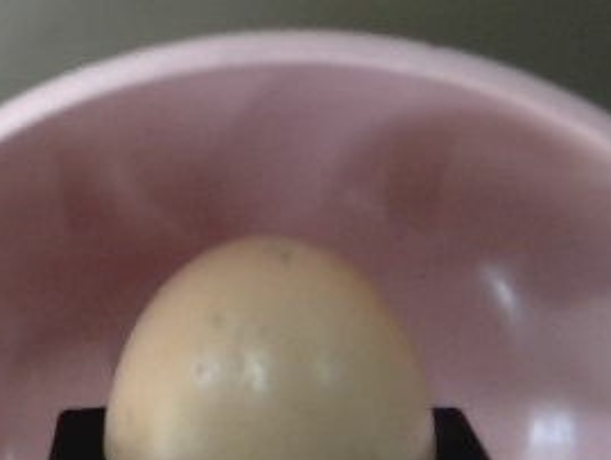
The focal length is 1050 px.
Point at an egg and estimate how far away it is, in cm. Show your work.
Position in the image: (270, 420)
Opposite edges: (105, 436), (433, 436)
Size in pixels = 433 - 105 = 328 px
Physical size ≈ 4.3 cm
Depth = focal length · physical size / size in pixels = 1050 · 4.3 / 328 = 13.8 cm
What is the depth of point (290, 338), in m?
0.13
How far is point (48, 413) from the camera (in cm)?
16.8
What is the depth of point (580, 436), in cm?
15.9
